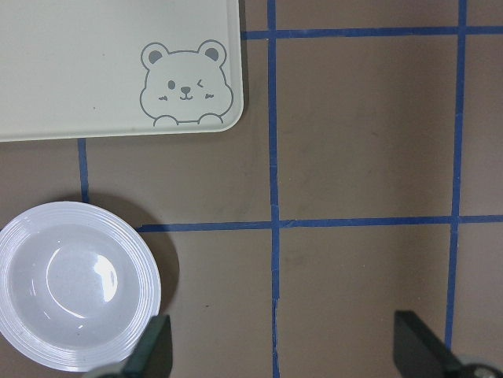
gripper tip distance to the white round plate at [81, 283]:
404 mm
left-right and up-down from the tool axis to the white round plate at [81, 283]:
left: 239 mm and down: 95 mm
